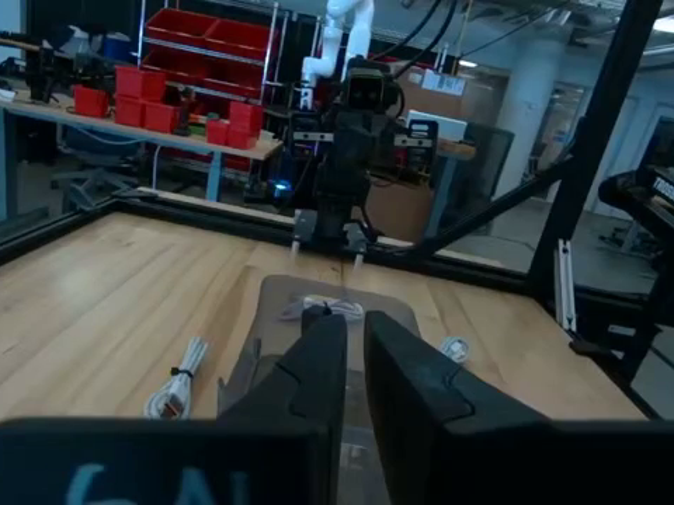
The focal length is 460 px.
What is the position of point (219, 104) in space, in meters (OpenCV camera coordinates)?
(-0.796, -1.003, 3.055)

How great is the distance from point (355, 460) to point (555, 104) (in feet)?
16.876

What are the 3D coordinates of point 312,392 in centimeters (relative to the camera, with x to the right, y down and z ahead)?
(-0.4, 2.0, 6.6)

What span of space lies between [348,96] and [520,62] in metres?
4.727

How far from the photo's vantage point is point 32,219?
3.061m

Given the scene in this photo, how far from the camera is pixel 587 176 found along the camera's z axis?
0.718 metres

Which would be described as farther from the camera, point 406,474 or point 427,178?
point 427,178

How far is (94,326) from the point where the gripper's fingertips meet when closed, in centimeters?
40.6

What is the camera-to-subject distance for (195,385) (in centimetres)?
38.4

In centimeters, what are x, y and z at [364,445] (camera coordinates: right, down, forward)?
(2.1, 15.1, 35.5)

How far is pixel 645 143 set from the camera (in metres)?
4.658

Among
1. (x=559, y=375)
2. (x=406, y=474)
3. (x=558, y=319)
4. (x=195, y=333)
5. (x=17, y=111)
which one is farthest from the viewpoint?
(x=17, y=111)

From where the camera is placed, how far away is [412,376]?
73 millimetres

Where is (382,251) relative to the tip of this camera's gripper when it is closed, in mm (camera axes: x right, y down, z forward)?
(73, -21, 689)

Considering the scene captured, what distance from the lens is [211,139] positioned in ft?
7.358

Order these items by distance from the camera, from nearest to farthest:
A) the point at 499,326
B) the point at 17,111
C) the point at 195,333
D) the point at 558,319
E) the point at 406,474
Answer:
the point at 406,474 < the point at 195,333 < the point at 499,326 < the point at 558,319 < the point at 17,111

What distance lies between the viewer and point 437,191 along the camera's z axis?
102.02 inches

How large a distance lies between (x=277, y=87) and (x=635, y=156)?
365.2 centimetres

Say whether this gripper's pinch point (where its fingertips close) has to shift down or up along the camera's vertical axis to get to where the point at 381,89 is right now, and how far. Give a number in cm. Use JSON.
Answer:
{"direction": "up", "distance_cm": 22.7}

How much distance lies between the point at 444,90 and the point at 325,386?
2817 mm

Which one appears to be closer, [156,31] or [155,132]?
[155,132]

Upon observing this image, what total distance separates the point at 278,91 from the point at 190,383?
4.381 meters

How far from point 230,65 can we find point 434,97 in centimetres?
255.6

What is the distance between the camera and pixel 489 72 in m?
4.625

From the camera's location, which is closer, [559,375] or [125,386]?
[125,386]

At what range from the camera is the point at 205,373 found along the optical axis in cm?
40.1

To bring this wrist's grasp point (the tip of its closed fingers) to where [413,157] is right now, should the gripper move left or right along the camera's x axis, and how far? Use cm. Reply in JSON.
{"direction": "right", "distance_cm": 9.2}
